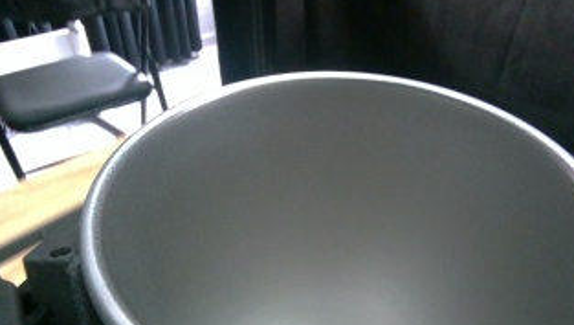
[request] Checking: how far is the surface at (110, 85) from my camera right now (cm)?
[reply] 105.6 cm
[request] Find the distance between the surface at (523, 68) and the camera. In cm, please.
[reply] 110.0 cm
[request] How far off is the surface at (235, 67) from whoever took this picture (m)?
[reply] 1.538 m
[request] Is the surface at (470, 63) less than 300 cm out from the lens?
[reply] Yes
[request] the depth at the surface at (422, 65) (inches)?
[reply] 52.3 in
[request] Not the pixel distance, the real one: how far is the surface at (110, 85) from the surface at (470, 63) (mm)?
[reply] 1027 mm
